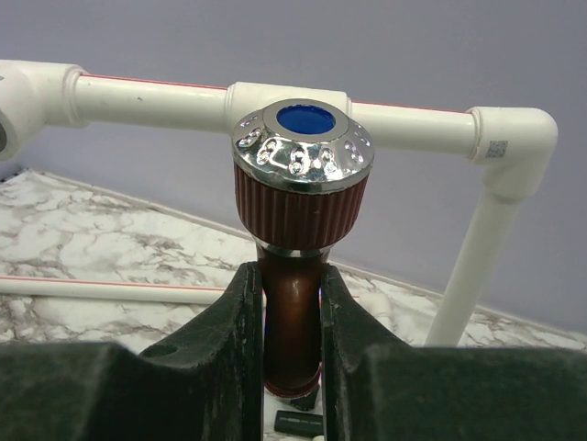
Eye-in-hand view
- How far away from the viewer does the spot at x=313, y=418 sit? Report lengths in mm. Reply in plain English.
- Along the camera's viewing axis, the spot at x=313, y=418 is 450 mm out.
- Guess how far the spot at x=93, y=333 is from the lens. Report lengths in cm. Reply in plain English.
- The z-distance from the camera to the spot at x=93, y=333 is 55 cm.
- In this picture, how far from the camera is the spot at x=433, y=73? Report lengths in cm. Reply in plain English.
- The spot at x=433, y=73 is at a depth of 47 cm.
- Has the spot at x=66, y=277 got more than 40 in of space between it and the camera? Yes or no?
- no
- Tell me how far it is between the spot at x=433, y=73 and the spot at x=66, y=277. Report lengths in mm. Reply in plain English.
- As the crow flies, the spot at x=433, y=73 to the spot at x=66, y=277 is 603 mm.
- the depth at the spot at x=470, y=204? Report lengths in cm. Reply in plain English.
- The spot at x=470, y=204 sits 54 cm from the camera.
